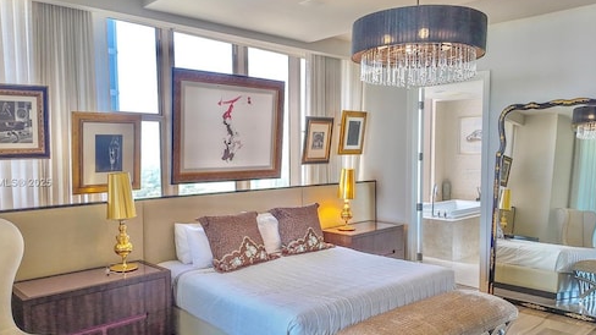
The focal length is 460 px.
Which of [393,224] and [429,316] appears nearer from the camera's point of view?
[429,316]

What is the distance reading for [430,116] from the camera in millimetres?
7735

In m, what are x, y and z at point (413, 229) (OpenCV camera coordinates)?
(1.42, 0.76, 5.63)

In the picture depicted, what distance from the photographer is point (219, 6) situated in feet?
12.4

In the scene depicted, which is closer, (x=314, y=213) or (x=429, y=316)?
(x=429, y=316)

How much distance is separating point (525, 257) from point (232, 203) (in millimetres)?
2960

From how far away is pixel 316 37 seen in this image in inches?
189

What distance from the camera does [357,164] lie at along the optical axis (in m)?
5.83

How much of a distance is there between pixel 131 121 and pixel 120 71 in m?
0.50

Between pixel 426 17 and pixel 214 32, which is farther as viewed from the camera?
pixel 214 32

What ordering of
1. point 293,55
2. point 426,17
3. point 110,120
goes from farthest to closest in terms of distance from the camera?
point 293,55 → point 110,120 → point 426,17

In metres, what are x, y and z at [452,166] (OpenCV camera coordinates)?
(2.63, -0.01, 7.84)

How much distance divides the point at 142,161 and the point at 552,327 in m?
3.86

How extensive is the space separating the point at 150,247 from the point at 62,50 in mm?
1683

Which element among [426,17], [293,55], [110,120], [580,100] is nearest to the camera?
[426,17]

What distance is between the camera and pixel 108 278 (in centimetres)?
312

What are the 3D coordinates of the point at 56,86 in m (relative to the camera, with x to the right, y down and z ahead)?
(-1.83, -0.62, 3.43)

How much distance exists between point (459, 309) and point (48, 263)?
2.82 meters

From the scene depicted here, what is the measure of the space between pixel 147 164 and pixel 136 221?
593mm

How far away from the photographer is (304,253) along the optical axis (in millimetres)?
4138

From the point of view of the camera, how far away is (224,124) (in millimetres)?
4374

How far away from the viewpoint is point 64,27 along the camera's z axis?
349 cm

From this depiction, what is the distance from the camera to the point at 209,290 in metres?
3.13
